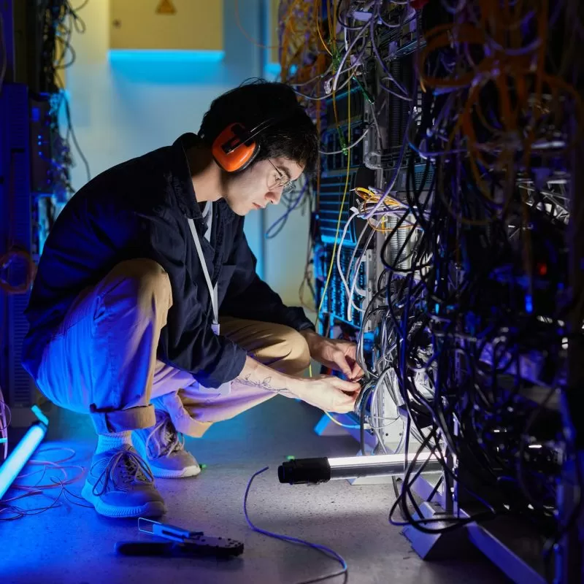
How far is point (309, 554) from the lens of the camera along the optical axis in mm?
1477

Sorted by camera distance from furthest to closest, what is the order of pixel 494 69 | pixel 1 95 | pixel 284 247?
pixel 284 247 → pixel 1 95 → pixel 494 69

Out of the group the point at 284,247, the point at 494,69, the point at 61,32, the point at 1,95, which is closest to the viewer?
the point at 494,69

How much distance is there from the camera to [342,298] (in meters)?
2.20

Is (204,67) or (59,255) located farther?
(204,67)

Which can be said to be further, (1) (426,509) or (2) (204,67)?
(2) (204,67)

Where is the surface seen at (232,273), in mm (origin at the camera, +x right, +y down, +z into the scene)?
(-179, -56, 2158)

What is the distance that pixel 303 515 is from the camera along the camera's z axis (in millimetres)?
1667

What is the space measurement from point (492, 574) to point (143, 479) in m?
0.83

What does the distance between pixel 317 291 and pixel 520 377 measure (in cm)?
142

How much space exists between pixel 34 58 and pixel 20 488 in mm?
1693

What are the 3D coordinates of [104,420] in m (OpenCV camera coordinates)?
(-0.44, 0.30, 1.70)

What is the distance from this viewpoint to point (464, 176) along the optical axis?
1.29m

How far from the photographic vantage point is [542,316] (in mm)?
1179

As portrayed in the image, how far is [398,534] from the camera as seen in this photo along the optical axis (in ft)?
5.15

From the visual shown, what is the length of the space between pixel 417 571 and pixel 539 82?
36.9 inches

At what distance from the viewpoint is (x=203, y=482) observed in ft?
6.16

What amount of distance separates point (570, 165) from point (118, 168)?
1.18 metres

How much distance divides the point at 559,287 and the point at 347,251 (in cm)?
103

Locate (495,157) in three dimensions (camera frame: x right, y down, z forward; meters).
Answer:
(0.36, -0.24, 1.29)

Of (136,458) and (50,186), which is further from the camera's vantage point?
(50,186)

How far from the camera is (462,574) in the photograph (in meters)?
1.40

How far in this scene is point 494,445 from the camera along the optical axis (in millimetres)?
1418
